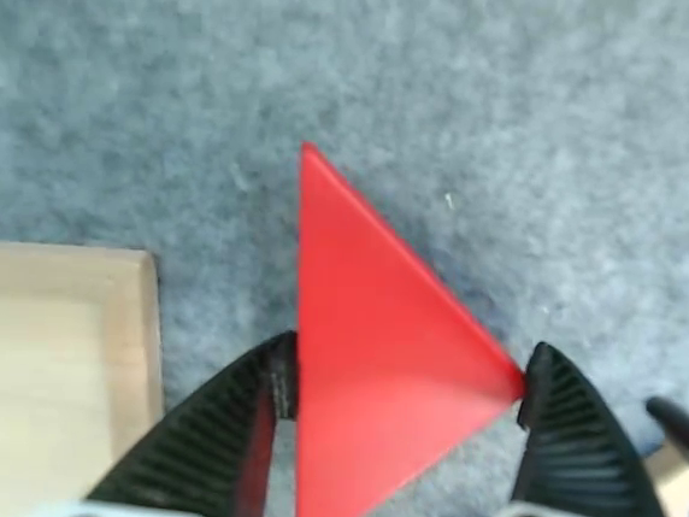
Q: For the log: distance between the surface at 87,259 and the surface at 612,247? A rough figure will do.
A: about 116 mm
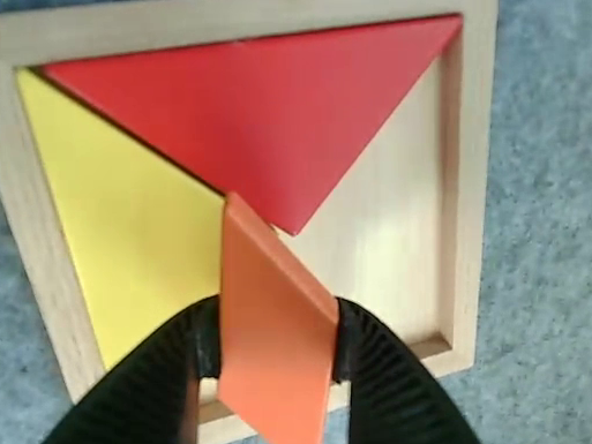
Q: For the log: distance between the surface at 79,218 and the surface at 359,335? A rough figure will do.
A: about 68 mm
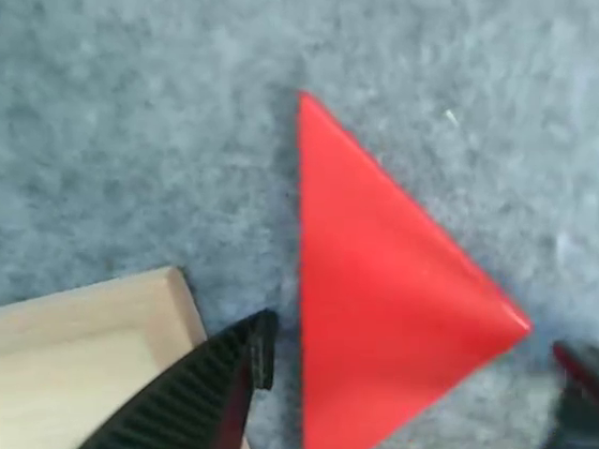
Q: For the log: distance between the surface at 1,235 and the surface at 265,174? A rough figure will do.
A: about 67 mm
